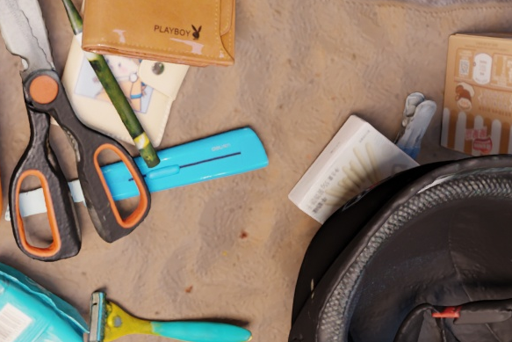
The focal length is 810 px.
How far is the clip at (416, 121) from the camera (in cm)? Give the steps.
Opposite edges: (424, 96), (402, 151)
True size across the line of sight ~ 4.8 cm
Size in pixels = sqrt((424 - 402)**2 + (151 - 96)**2) = 59 px
Depth = focal length * true size / size in pixels = 810 * 4.8 / 59 = 65.9 cm
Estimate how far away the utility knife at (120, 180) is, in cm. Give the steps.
Opposite edges: (18, 205), (262, 145)
True size across the line of sight ~ 18.6 cm
Size in pixels = sqrt((262 - 18)**2 + (205 - 145)**2) = 251 px
Depth = focal length * true size / size in pixels = 810 * 18.6 / 251 = 60.0 cm
